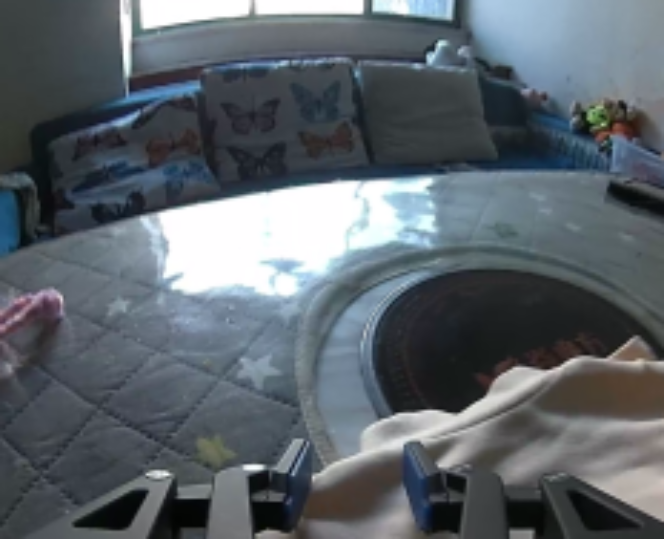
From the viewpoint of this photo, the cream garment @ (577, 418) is 19 cm away.
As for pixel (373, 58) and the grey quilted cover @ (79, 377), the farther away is pixel (373, 58).
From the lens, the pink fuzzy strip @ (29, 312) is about 27 cm away.
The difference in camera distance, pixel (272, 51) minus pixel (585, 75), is 47 cm.
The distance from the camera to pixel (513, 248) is 39 cm.
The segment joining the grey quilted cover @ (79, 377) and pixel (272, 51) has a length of 242 cm.
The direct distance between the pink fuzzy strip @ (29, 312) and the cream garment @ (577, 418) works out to 37 cm.
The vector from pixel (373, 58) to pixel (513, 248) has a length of 228 cm.
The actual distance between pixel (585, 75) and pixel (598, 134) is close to 42 cm.
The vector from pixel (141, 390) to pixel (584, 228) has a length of 47 cm.
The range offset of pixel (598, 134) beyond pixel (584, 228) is 120 cm.
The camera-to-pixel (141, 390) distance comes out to 23 cm.
